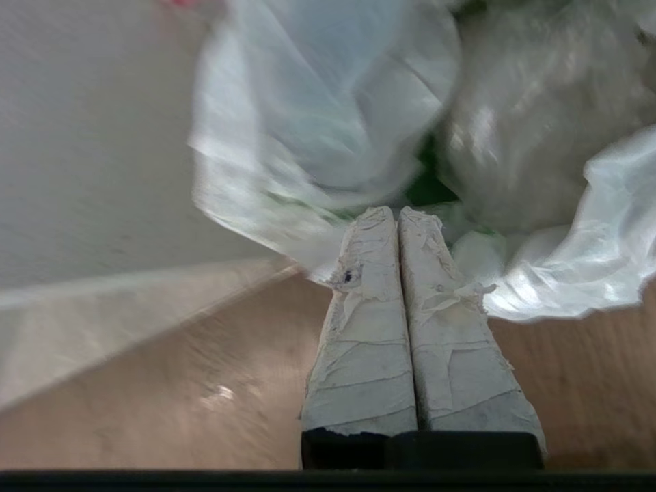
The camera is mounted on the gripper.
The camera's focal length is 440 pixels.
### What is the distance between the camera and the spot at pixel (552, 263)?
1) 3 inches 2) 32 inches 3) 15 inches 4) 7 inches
4) 7 inches

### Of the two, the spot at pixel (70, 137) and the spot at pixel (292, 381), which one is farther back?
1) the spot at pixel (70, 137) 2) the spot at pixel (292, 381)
2) the spot at pixel (292, 381)

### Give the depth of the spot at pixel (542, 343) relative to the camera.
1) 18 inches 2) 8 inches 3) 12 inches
1) 18 inches

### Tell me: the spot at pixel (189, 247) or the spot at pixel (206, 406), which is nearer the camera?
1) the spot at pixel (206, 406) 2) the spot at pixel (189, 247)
2) the spot at pixel (189, 247)

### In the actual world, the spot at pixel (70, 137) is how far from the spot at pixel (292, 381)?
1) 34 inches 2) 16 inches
2) 16 inches

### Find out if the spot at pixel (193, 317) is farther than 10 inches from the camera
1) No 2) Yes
2) Yes

